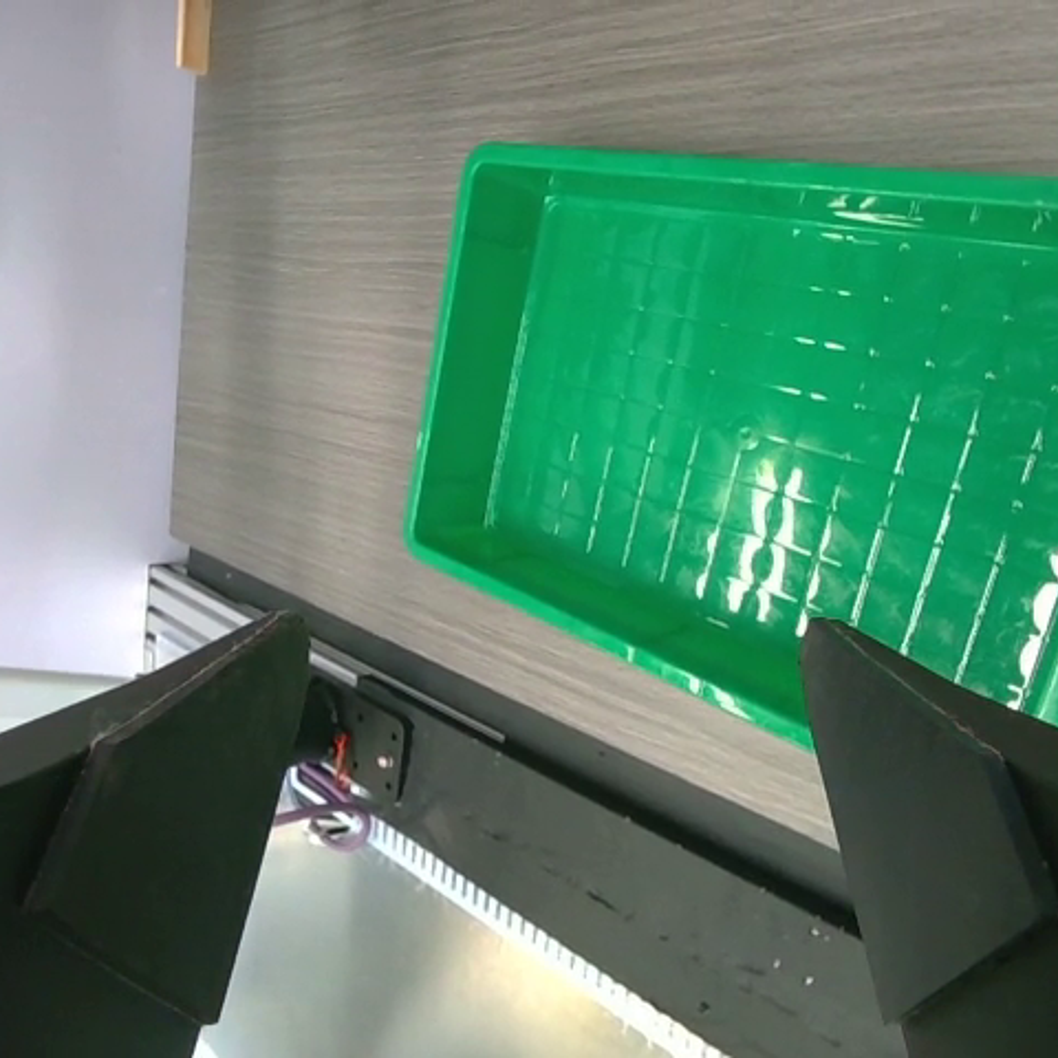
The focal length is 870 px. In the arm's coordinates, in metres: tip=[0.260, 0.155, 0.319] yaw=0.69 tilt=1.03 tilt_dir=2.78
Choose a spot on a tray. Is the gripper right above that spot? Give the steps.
Tray: at (750, 397)
Going straight down, the gripper lands at: (989, 554)
Gap right in the picture ~ -0.118 m
Gap up in the picture ~ 0.077 m
Picture right, in the arm's axes = (cos(yaw), sin(yaw)) = (cos(0.69), sin(0.69)) = (0.771, 0.637)
Picture up, in the arm's axes = (-sin(yaw), cos(yaw)) = (-0.637, 0.771)
Move = gap right * picture right + gap up * picture up = -0.118 * (0.771, 0.637) + 0.077 * (-0.637, 0.771) = (-0.140, -0.016) m
Target = tip + move = (0.260, 0.155) + (-0.140, -0.016) = (0.120, 0.139) m
Distance to move = sqrt((-0.140)**2 + (-0.016)**2) = 0.141 m
Lined up (within 0.02 m)? 0.141 >= 0.02, so no
